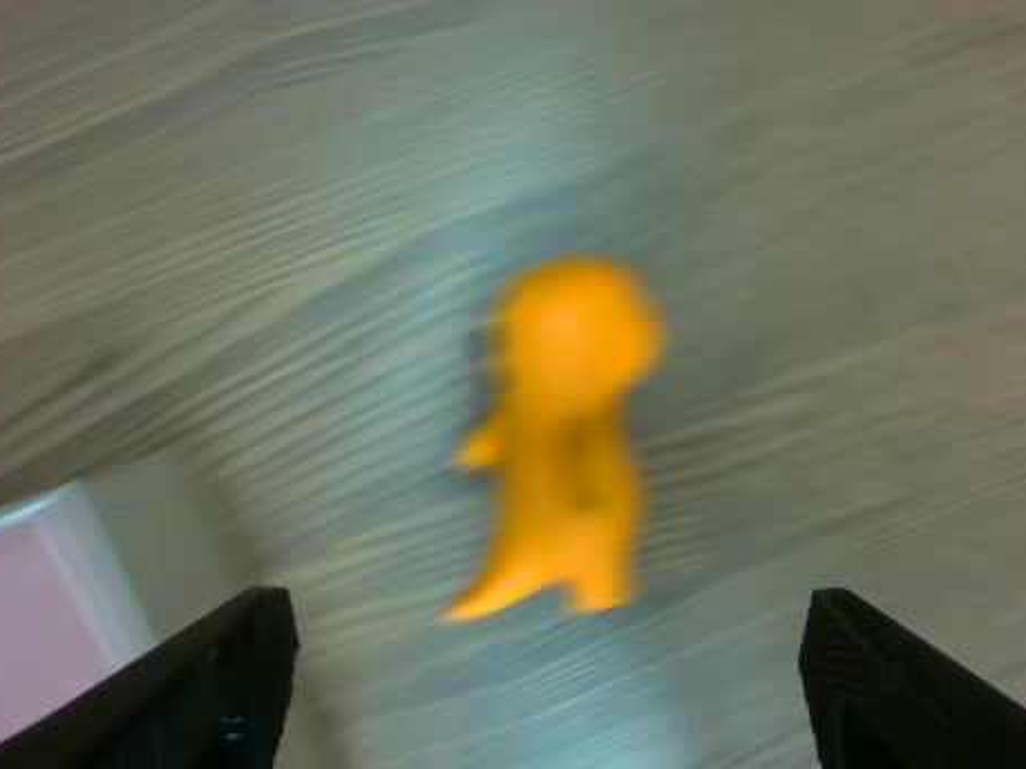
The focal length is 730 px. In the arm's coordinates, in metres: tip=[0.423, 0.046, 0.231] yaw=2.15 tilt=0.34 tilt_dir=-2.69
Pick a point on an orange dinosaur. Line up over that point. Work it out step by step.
Orange dinosaur: pixel (577, 331)
Spot straight below the gripper: (515, 406)
Offset right in the picture ≈ 0.024 m
Offset up in the picture ≈ 0.030 m
Picture right, in the arm's axes = (cos(yaw), sin(yaw)) = (cos(2.15), sin(2.15)) = (-0.547, 0.837)
Picture up, in the arm's axes = (-sin(yaw), cos(yaw)) = (-0.837, -0.547)
Move = offset right * picture right + offset up * picture up = 0.024 * (-0.547, 0.837) + 0.030 * (-0.837, -0.547) = (-0.038, 0.004) m
Target = tip + move = (0.423, 0.046) + (-0.038, 0.004) = (0.385, 0.050) m
Distance to move = sqrt((-0.038)^2 + 0.004^2) = 0.038 m
Lined up before moving (within 0.02 m)? 0.038 >= 0.02, so no
